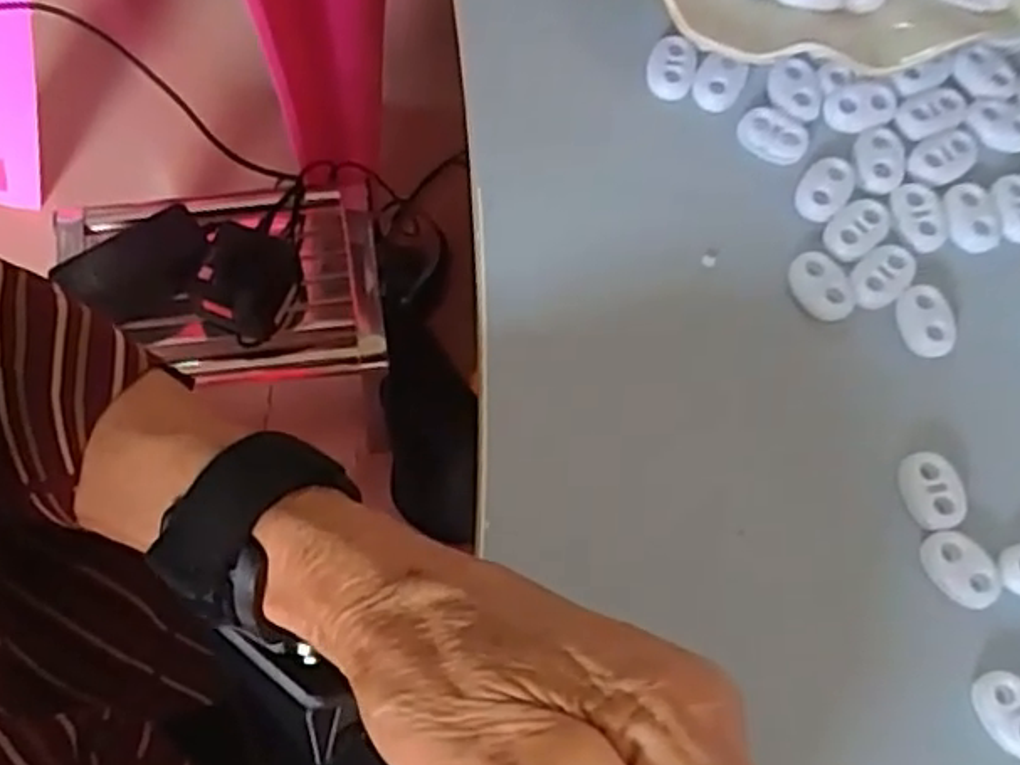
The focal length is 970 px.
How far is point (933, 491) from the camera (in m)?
0.262
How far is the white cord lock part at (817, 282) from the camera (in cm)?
28.1
